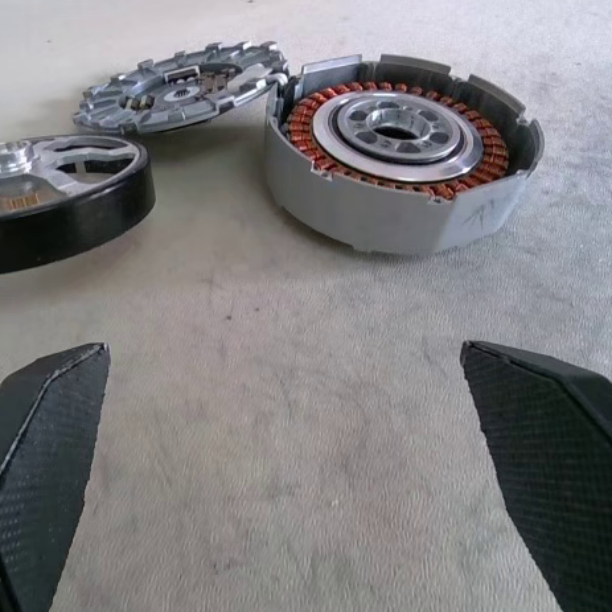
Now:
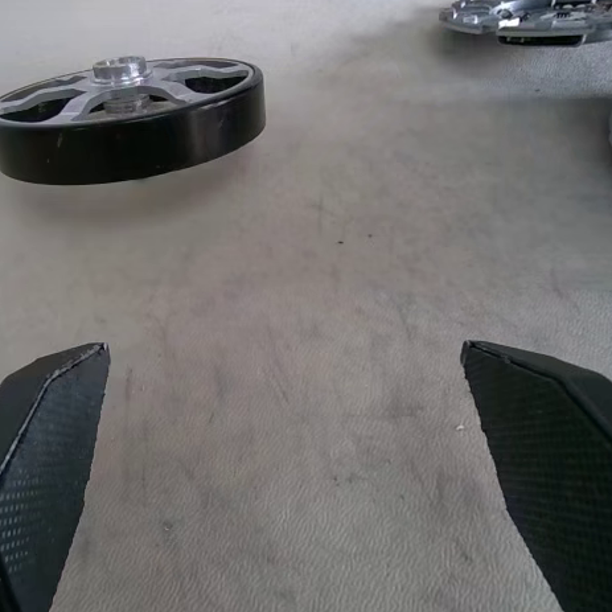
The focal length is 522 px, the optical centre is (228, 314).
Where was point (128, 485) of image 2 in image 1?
hidden
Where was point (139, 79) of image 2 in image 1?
[27, 166]
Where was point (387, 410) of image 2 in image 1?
[267, 490]
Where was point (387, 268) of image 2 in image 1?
[272, 343]
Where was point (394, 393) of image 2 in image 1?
[274, 472]
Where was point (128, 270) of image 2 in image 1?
[18, 355]
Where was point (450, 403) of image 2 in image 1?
[326, 479]
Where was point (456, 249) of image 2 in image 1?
[337, 319]
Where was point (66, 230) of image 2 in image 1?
out of view
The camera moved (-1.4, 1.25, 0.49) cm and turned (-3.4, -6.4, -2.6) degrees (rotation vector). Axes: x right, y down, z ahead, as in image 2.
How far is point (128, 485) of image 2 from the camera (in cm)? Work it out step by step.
Same point in image 1: hidden, so can't triangulate
Estimated depth ≈ 10.2 cm
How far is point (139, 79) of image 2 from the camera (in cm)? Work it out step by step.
Same point in image 1: (27, 166)
Lens distortion: small
Without the rotation = (27, 166) rotated by (3.4, 6.4, 2.6) degrees = (96, 130)
Shift in y = 130 - 79 = 51 px
Pixels from centre = 130 - 314 = -184 px
Depth = (focal length · move down - pixels from centre · move ahead) / shift = (522 · 1.25 - (-184) · 0.49) / 51 = (652.5 - (-90.16)) / 51 = 742.66 / 51 = 14.6 cm
